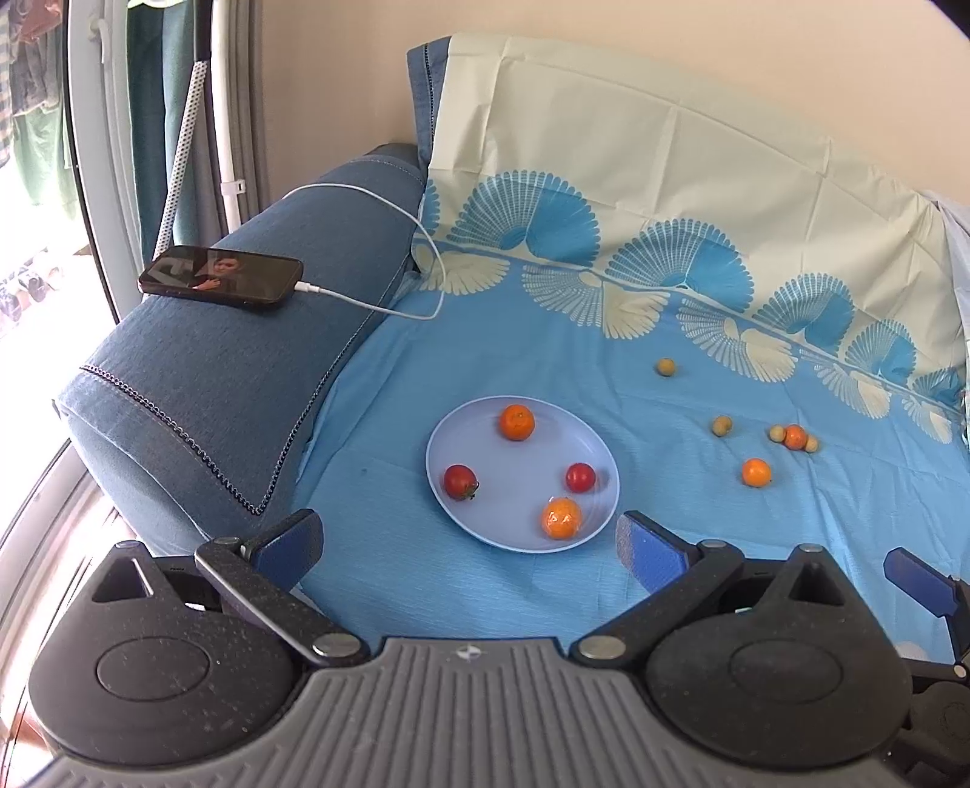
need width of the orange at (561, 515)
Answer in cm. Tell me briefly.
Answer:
The physical width of the orange at (561, 515) comes out to 3.7 centimeters.
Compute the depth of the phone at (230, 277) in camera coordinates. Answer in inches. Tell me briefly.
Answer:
The distance from the camera to the phone at (230, 277) is 14.1 inches.
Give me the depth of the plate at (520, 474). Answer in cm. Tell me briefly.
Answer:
The plate at (520, 474) appears at a camera distance of 45.3 centimeters.
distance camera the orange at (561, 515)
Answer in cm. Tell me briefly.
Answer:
The distance from the camera to the orange at (561, 515) is 38.9 centimeters.
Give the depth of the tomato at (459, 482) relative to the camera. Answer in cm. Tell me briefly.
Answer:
The camera is separated from the tomato at (459, 482) by 41.1 centimeters.
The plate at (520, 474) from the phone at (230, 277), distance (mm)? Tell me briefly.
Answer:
The distance from the plate at (520, 474) to the phone at (230, 277) is 341 millimeters.
